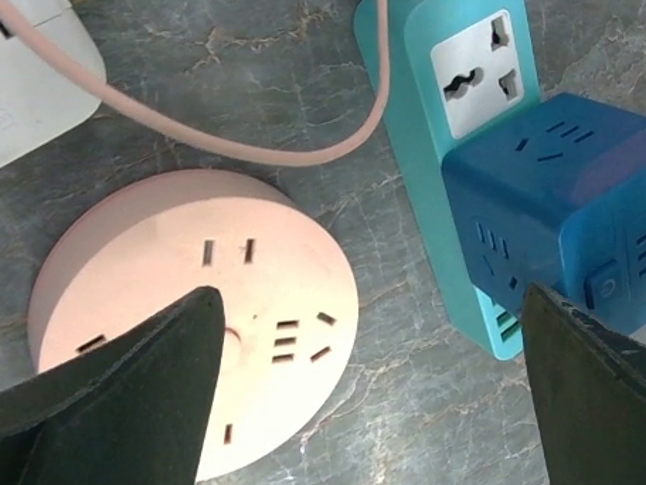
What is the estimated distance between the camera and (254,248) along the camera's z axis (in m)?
0.187

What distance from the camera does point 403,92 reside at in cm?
19.9

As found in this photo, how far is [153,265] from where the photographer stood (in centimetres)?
17.5

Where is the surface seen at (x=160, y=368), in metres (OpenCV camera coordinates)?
(-0.027, 0.021, 0.108)

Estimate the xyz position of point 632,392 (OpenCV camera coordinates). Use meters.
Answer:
(0.043, 0.021, 0.082)

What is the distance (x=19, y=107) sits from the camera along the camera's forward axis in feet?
0.516

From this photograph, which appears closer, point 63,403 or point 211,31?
point 63,403

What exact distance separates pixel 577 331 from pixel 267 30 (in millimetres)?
135

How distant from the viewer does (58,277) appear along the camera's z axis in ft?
0.572

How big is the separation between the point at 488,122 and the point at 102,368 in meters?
0.156

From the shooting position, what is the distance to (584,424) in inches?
4.01

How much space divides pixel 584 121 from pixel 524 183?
0.037 m

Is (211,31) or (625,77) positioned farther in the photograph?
(625,77)

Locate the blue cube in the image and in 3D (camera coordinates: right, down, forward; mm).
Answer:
(575,203), at (69, -11, 161)

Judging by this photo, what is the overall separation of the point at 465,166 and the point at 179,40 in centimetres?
9.6

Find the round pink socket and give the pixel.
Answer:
(150, 260)

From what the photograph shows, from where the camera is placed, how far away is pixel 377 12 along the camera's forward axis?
191mm

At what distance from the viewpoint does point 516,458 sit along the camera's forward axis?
351mm

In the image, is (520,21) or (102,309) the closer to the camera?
(102,309)
